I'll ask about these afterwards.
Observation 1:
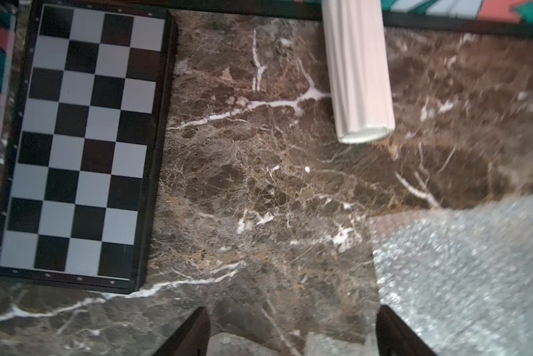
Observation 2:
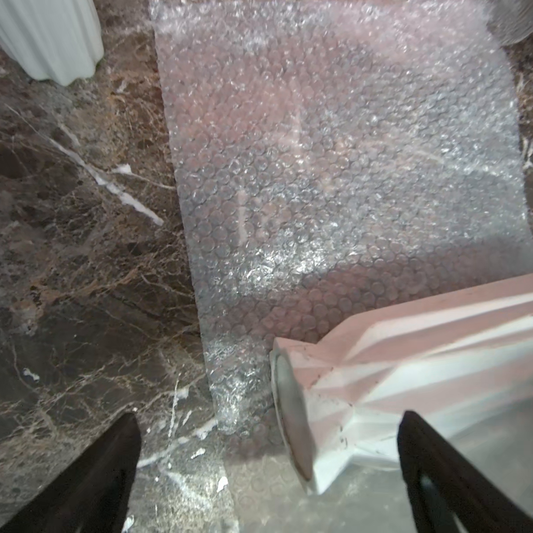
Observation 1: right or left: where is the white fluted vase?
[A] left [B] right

B

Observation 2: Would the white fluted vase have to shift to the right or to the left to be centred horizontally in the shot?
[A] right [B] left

A

